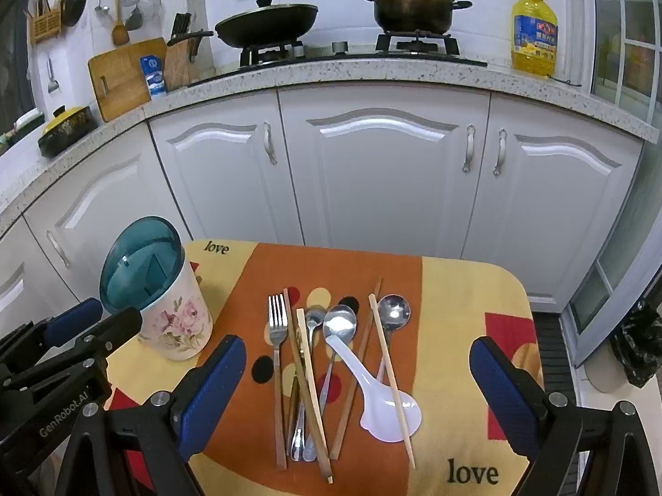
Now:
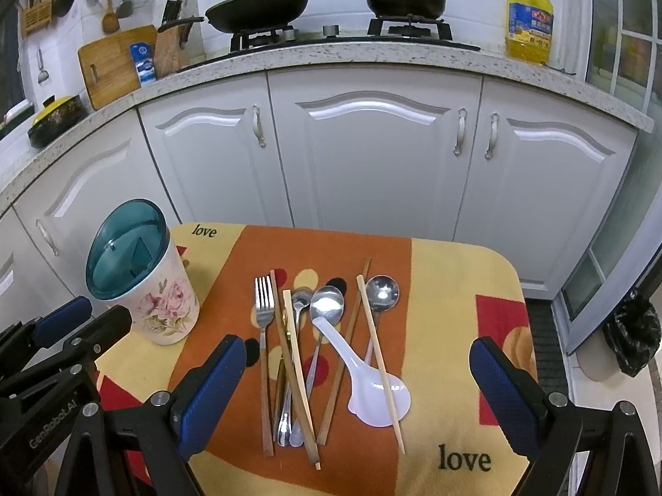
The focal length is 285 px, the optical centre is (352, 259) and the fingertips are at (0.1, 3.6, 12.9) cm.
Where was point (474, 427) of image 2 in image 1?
[483, 441]
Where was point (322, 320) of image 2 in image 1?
[335, 338]
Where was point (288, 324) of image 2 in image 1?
[301, 343]
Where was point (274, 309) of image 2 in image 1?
[287, 327]
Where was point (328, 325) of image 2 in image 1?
[341, 344]
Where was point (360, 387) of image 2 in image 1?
[372, 404]
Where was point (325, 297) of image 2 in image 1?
[338, 316]
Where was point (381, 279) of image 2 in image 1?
[393, 299]
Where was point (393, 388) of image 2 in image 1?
[404, 405]
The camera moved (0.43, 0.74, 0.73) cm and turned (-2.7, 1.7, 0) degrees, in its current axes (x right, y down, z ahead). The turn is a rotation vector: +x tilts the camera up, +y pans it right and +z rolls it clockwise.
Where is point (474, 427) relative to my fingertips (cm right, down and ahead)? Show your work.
In image 1: (483, 441)
Lens distortion: too large to triangulate
Depth by eye ~ 21.8 cm
Right of the camera ~ 11.7 cm
Down from the camera ~ 15.9 cm
From the fingertips = (right, down, depth) - fingertips = (11.7, 15.9, 21.8) - (0.1, 3.6, 12.9) = (11.6, 12.3, 8.9) cm
Is that point where the fingertips would close? no
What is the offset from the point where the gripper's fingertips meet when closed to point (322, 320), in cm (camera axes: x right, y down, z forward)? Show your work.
In image 1: (335, 338)
Lens distortion: small
Corrected for the turn = (335, 338) rotated by (2.7, -1.7, 0) degrees = (327, 324)
Disparity in x = 327 - 322 = 5 px, too small to triangulate
Depth by eye ~ 30.6 cm
Right of the camera = (x - centre x) * depth / focal length = (322 - 352) * 30.6 / 285 = -3.2 cm
Down from the camera = (y - centre y) * depth / focal length = (320 - 259) * 30.6 / 285 = 6.5 cm
From the fingertips = (right, down, depth) - fingertips = (-3.2, 6.5, 30.6) - (0.1, 3.6, 12.9) = (-3.3, 2.9, 17.7) cm
Is that point where the fingertips would close? no
